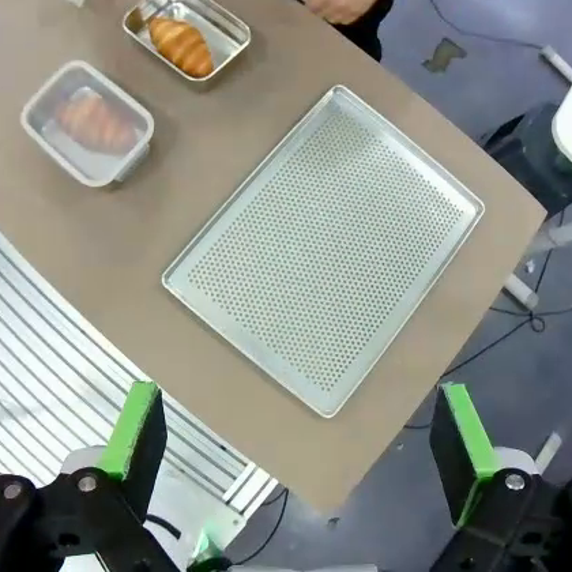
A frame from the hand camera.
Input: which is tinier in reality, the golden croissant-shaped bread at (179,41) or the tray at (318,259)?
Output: golden croissant-shaped bread
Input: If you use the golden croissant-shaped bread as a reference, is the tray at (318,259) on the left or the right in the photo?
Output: right
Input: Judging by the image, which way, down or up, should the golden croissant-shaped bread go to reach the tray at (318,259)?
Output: down
